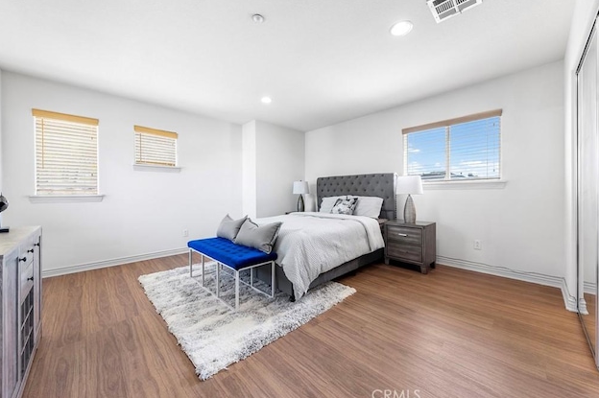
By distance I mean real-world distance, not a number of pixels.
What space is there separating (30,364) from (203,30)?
2.68 meters

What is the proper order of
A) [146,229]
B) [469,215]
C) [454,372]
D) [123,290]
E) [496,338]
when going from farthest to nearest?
[146,229] → [469,215] → [123,290] → [496,338] → [454,372]

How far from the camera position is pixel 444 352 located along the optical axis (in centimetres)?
160

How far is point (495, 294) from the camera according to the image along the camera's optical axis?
2456mm

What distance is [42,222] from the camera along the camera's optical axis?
303 centimetres

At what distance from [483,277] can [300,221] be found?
7.79 feet

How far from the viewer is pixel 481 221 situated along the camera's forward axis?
122 inches

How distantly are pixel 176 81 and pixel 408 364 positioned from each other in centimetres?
374

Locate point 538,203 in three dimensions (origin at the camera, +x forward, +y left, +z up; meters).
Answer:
(2.73, -2.75, -0.05)

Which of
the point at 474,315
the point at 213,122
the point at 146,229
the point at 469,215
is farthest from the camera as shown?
the point at 213,122

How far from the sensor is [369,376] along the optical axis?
4.60 feet

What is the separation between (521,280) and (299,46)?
3641mm

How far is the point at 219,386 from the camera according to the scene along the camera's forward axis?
135 cm

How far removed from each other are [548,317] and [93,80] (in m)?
5.39

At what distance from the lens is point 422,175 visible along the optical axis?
3.65 metres

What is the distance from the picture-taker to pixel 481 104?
3077 millimetres

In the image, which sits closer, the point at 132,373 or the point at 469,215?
the point at 132,373

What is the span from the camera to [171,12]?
6.24ft

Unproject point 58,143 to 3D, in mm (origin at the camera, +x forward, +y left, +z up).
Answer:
(3129, 3122, 722)

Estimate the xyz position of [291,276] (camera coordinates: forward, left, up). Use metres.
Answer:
(2.25, 0.07, -0.73)

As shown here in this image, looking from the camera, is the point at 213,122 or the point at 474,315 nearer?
the point at 474,315

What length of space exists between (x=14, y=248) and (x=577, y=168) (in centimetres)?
383

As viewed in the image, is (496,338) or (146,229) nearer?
(496,338)
